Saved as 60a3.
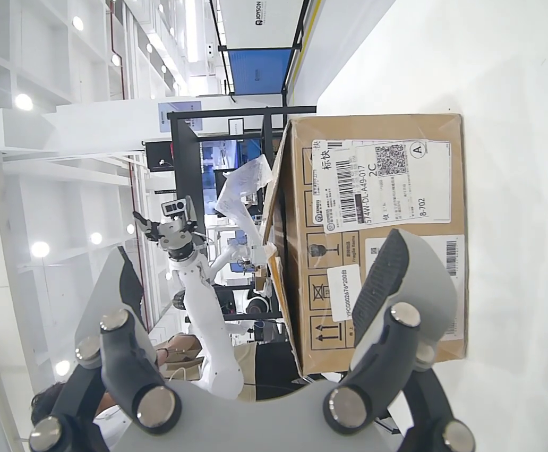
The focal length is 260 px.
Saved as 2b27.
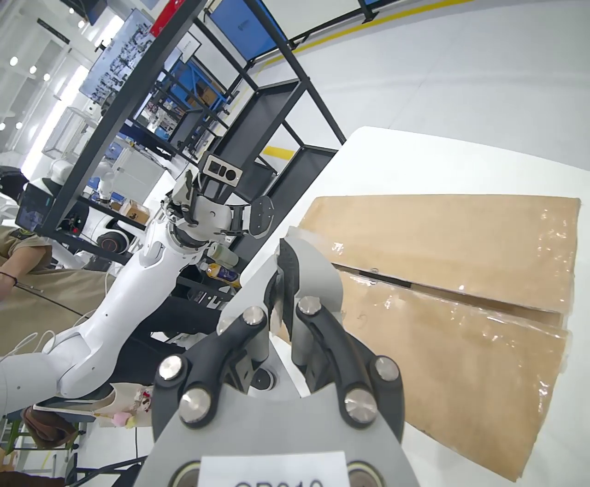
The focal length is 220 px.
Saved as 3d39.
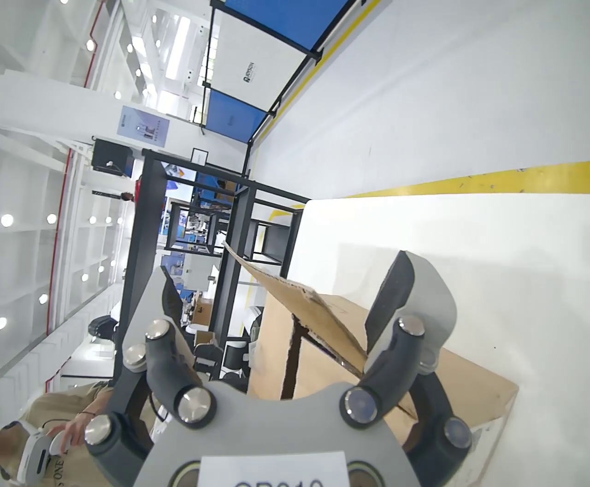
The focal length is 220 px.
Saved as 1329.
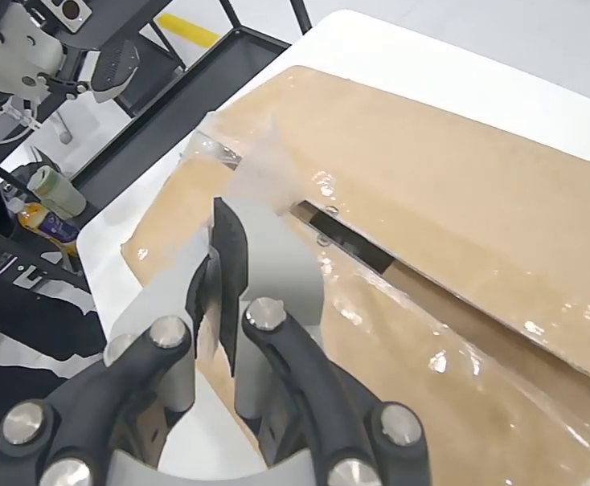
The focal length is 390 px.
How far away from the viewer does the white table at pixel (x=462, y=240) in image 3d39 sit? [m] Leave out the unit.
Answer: 0.275
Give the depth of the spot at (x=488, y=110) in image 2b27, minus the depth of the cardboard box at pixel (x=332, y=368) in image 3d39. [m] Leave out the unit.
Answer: 0.840
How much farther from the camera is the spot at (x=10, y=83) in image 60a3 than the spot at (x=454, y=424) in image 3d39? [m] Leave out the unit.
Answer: 2.976
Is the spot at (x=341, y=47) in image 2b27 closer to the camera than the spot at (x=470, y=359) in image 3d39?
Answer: No
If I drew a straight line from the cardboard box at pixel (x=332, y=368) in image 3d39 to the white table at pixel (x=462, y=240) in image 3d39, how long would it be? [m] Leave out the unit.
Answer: 0.226
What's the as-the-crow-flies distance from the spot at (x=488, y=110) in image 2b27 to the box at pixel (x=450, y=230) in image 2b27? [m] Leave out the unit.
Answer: 1.347
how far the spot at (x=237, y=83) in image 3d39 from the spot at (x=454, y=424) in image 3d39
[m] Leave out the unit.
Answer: 3.743
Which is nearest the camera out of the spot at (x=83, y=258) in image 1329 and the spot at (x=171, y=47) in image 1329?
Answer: spot at (x=83, y=258) in image 1329
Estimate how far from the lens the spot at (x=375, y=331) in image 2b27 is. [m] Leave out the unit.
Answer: 0.238
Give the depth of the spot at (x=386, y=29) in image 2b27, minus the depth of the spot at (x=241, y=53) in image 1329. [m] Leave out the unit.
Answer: 0.853
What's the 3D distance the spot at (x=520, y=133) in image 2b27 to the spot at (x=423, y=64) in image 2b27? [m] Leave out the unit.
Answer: 0.895
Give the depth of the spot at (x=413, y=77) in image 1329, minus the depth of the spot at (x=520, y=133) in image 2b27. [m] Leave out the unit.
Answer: -0.397
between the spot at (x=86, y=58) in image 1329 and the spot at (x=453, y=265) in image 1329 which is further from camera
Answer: spot at (x=86, y=58) in image 1329
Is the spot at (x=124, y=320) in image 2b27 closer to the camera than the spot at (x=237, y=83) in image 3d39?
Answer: Yes
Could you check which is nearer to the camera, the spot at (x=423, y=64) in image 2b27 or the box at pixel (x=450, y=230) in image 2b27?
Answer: box at pixel (x=450, y=230) in image 2b27
